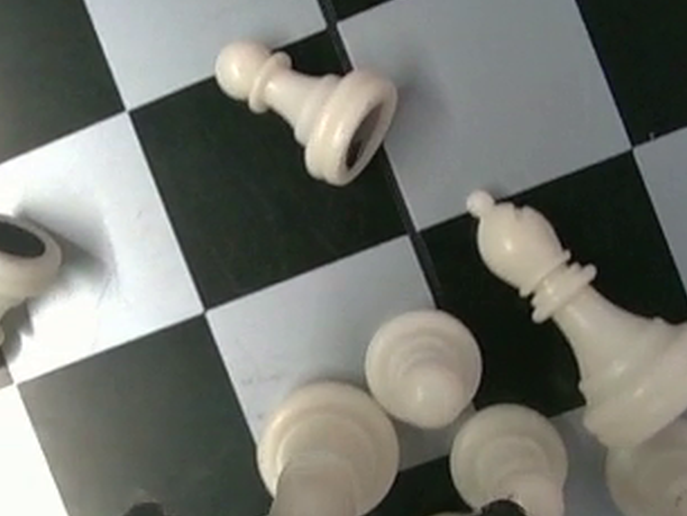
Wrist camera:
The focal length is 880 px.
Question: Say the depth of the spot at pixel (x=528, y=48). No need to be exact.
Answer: 5 in.

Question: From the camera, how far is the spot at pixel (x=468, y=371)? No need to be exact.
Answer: 5 in.

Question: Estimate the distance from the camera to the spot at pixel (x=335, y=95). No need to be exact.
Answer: 4 in.

